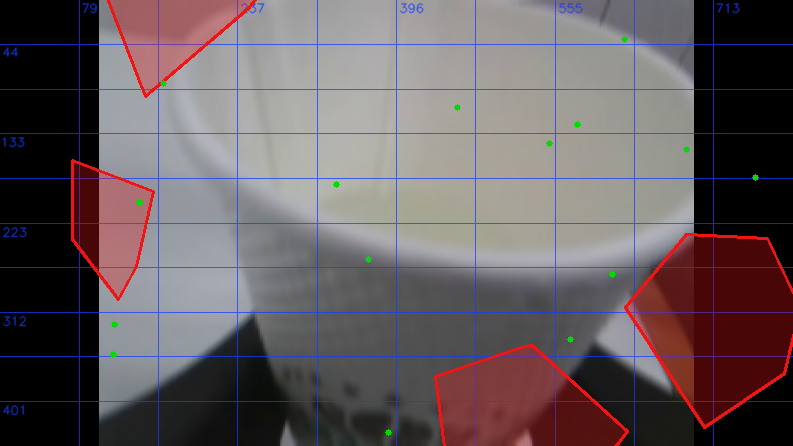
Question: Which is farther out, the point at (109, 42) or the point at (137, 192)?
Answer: The point at (109, 42) is more distant.

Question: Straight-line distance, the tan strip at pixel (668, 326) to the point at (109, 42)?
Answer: About 39.8 cm.

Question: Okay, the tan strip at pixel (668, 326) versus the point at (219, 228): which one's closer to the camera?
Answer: The tan strip at pixel (668, 326) is in front.

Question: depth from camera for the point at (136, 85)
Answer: Approximately 30.7 cm.

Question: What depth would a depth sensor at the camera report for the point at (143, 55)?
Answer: Depth: 33.4 cm.

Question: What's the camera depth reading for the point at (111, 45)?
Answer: 33.8 cm from the camera.

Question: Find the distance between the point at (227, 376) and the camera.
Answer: 7.2 cm from the camera.

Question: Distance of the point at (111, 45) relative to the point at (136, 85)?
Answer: It comes to 6.1 cm.

